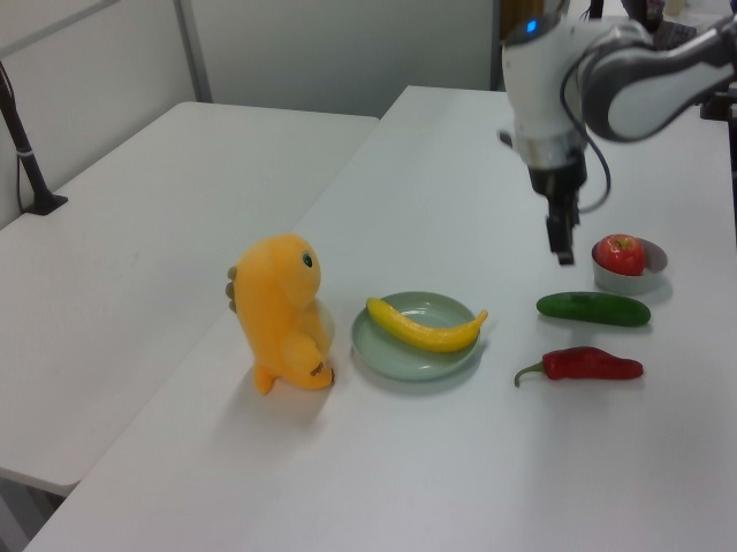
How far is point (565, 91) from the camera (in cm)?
84.6
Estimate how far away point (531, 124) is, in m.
0.881
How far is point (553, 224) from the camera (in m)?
0.945
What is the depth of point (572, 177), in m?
0.931
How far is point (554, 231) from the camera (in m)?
0.950
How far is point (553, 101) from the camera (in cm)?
84.9
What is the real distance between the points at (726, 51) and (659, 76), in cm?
6.9
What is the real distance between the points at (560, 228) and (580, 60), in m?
0.221
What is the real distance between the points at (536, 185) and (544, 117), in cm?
11.6
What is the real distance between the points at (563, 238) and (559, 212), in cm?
3.6
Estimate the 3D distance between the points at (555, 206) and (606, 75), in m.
0.234
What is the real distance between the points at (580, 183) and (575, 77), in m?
0.150
